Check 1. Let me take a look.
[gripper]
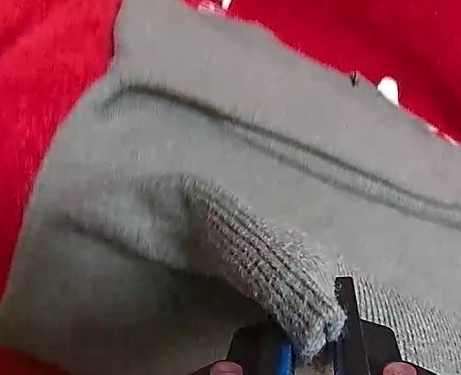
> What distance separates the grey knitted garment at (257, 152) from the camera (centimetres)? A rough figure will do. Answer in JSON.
{"estimate_cm": 29}
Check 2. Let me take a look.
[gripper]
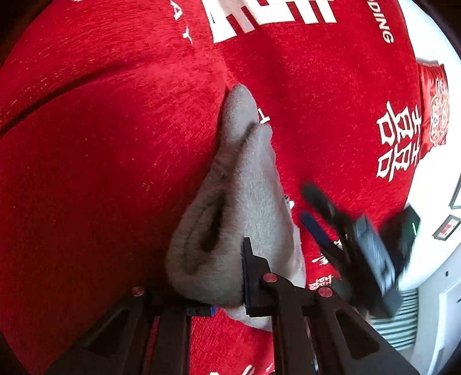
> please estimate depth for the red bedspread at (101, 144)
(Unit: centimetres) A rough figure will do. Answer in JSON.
{"estimate_cm": 7}
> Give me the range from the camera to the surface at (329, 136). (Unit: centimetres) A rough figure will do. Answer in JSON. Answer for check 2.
{"estimate_cm": 32}
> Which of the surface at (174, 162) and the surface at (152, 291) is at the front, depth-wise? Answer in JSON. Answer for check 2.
{"estimate": "surface at (152, 291)"}
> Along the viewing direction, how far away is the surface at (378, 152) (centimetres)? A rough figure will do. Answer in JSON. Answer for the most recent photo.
{"estimate_cm": 34}
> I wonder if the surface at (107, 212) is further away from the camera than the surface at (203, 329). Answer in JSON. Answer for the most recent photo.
{"estimate": false}
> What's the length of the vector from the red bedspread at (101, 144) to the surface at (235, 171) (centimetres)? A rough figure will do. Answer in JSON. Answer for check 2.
{"estimate_cm": 10}
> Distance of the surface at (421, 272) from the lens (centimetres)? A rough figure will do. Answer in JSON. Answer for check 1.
{"estimate_cm": 29}
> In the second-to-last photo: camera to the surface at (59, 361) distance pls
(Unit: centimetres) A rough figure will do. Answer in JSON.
{"estimate_cm": 16}
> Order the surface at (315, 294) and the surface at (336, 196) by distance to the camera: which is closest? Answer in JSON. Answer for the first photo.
{"estimate": "surface at (315, 294)"}
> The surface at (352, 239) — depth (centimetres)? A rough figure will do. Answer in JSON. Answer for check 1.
{"estimate_cm": 27}
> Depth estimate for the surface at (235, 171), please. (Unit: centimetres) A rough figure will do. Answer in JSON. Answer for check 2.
{"estimate_cm": 14}
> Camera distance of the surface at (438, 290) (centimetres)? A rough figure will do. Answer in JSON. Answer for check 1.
{"estimate_cm": 28}
